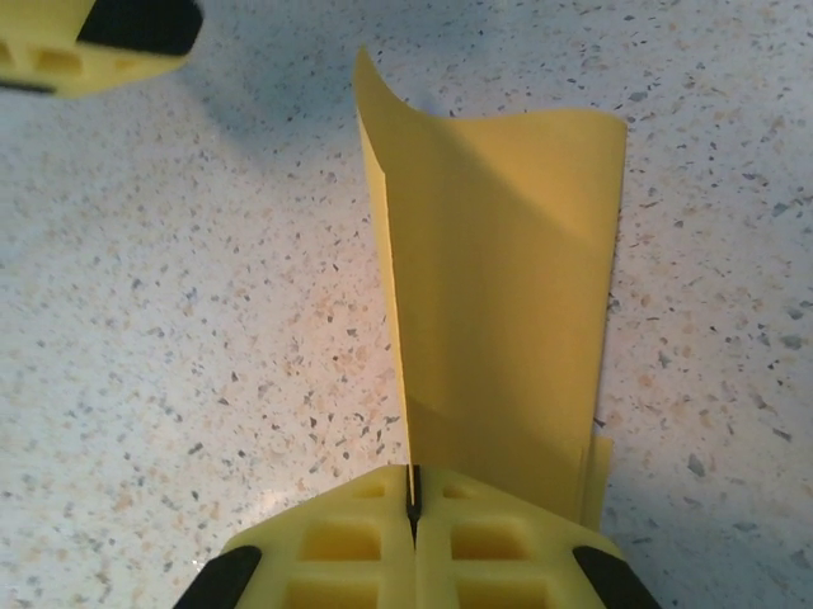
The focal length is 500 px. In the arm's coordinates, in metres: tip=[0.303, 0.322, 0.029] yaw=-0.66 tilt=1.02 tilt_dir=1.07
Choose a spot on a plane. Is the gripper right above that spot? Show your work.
Plane: at (508, 278)
Where the gripper would land: (440, 511)
Gap right in the image ≈ 0.021 m
Gap up in the image ≈ 0.056 m
Image right, in the arm's axes = (cos(yaw), sin(yaw)) = (cos(-0.66), sin(-0.66)) = (0.790, -0.613)
Image up, in the arm's axes = (-sin(yaw), cos(yaw)) = (0.613, 0.790)
Move = gap right × image right + gap up × image up = 0.021 × (0.790, -0.613) + 0.056 × (0.613, 0.790) = (0.051, 0.031) m
Target = tip + move = (0.303, 0.322) + (0.051, 0.031) = (0.354, 0.353) m
Distance to move = √(0.051² + 0.031²) = 0.060 m
Lined up (within 0.02 m)? 0.060 ≥ 0.02, so no
